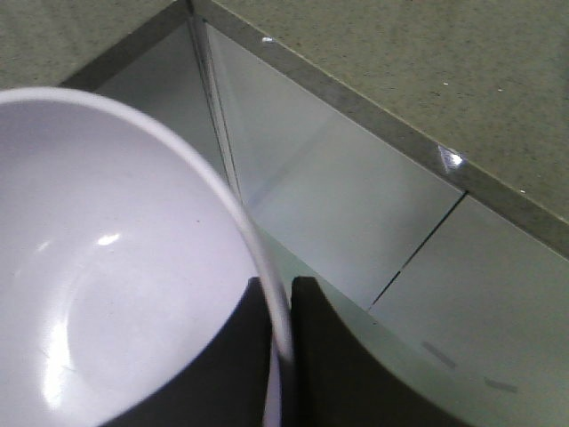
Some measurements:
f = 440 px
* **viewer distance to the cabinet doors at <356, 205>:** 67.8 centimeters
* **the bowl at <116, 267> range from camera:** 16.4 centimeters
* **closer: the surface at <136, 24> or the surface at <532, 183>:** the surface at <532, 183>
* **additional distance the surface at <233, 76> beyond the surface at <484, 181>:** 21.4 centimeters
